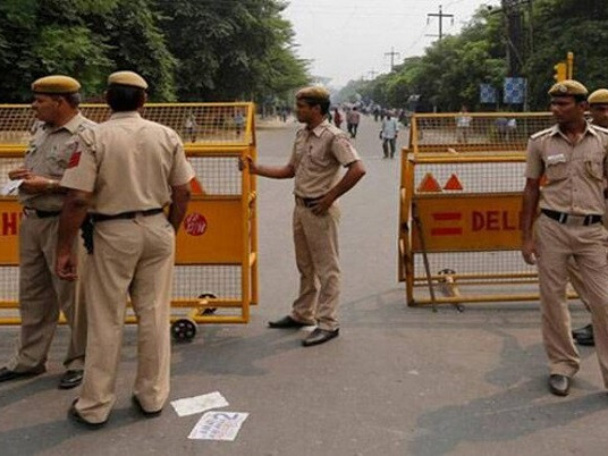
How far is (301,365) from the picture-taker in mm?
5024

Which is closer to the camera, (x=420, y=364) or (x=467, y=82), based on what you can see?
(x=420, y=364)

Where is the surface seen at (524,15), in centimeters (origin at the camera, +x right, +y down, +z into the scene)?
(1145, -1105, 4009)

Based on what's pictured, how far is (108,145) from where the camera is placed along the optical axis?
3941 mm

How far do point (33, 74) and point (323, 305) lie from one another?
19755 mm

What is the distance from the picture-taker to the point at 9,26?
22.7 m

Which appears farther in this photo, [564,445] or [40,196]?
[40,196]

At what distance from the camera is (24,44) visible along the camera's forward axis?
893 inches

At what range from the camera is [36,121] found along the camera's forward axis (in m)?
5.13

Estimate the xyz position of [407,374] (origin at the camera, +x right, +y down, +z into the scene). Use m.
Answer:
(0.66, 0.93, 4.88)

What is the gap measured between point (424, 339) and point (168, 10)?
3734 centimetres

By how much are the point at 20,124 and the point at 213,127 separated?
1501 mm

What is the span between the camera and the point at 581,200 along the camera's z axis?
14.7 ft

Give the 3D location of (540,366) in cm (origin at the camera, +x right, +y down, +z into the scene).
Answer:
(154, 91, 504)

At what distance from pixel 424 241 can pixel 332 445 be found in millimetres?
2918

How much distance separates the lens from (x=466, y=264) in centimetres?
781

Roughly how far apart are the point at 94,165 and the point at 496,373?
2790 mm

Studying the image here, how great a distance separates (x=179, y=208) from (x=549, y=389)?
243 cm

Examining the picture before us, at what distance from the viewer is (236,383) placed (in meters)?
4.71

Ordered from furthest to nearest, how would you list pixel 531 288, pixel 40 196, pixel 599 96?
pixel 531 288, pixel 599 96, pixel 40 196

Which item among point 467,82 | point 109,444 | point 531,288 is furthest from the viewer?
point 467,82

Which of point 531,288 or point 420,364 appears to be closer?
point 420,364

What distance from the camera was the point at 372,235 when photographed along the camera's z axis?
9827mm
